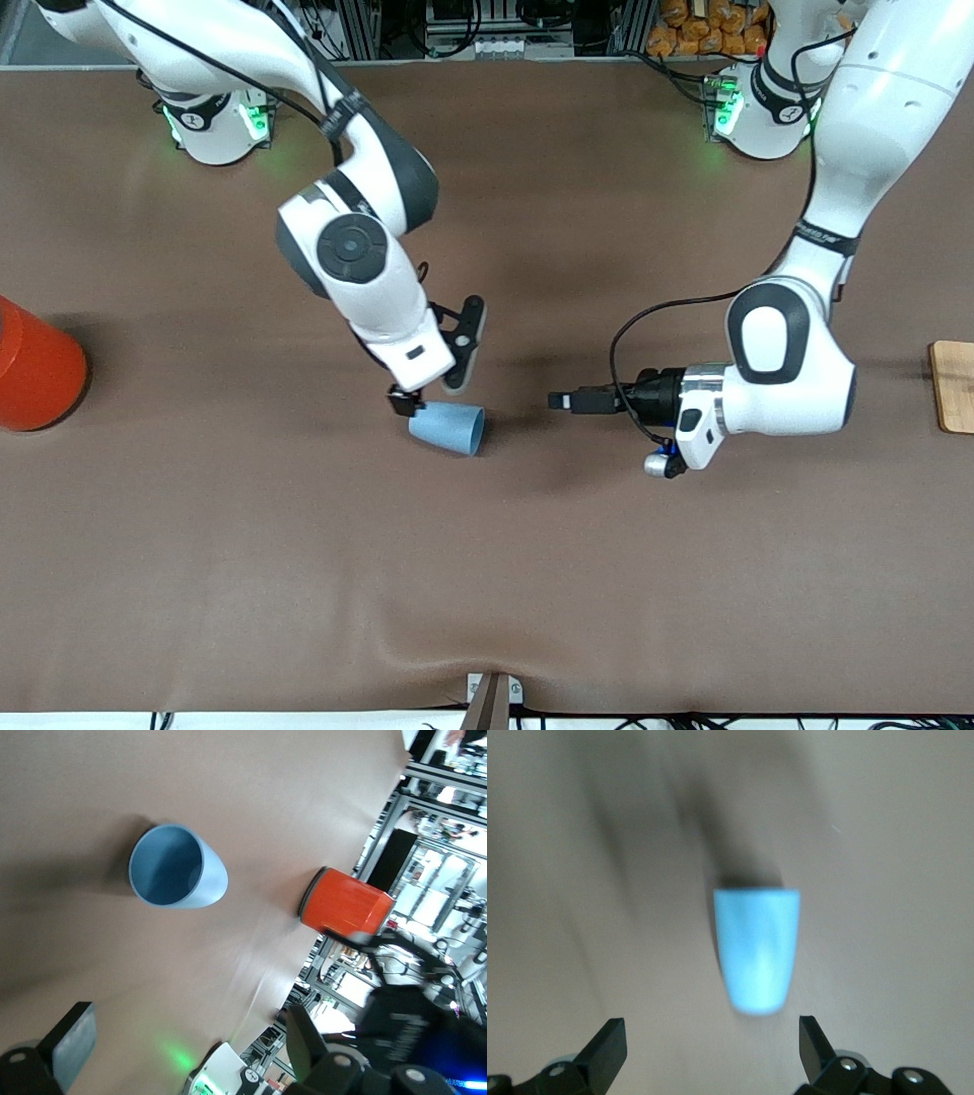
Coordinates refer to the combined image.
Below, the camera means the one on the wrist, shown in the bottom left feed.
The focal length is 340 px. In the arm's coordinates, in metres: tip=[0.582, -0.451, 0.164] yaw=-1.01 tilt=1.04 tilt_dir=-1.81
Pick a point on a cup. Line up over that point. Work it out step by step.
Cup: at (167, 868)
Where the gripper would land: (18, 884)
Offset right in the image ≈ 0.138 m
Offset up in the image ≈ -0.069 m (measured parallel to the ground, though from here the point appears above the landing spot)
Image right, in the arm's axes = (cos(yaw), sin(yaw)) = (cos(-1.01), sin(-1.01)) = (0.532, -0.847)
Image up, in the arm's axes = (-sin(yaw), cos(yaw)) = (0.847, 0.532)
Move = offset right × image right + offset up × image up = 0.138 × (0.532, -0.847) + (-0.069) × (0.847, 0.532) = (0.015, -0.154) m
Target = tip + move = (0.582, -0.451) + (0.015, -0.154) = (0.597, -0.605) m
Distance to move = √(0.015² + (-0.154)²) = 0.155 m
Already lined up (within 0.02 m)? 0.155 ≥ 0.02, so no
